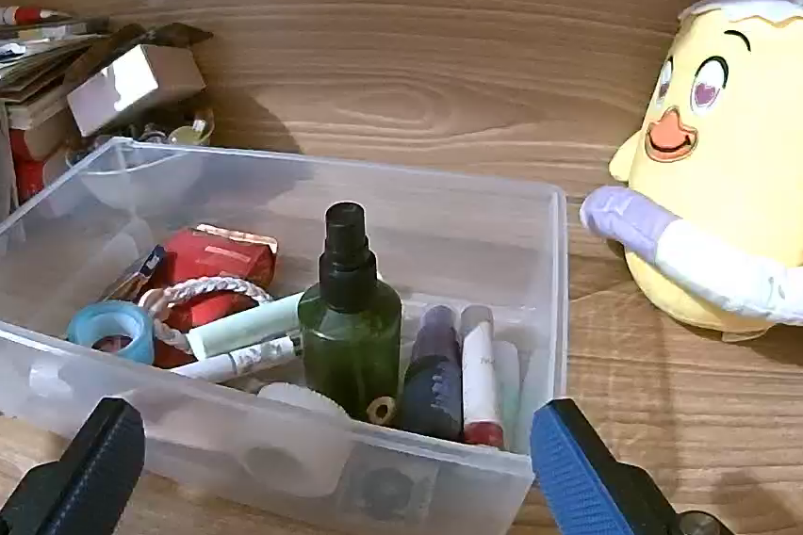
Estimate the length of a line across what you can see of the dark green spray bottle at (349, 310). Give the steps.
True size ≈ 4.0 cm
Edge pixels: (299, 310), (401, 310)
Size in the image = 401 − 299 = 102 px
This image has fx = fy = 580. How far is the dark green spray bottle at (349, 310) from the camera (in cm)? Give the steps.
Distance from the camera = focal length × true size / size in the image = 580 × 4.0 / 102 = 22.7 cm
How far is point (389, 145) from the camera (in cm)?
41.0
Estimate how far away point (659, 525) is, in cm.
7.2
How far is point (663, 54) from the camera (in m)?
0.315
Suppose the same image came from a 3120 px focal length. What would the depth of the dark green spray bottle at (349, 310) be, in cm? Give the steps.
Distance from the camera = focal length × true size / size in the image = 3120 × 4.0 / 102 = 122.4 cm
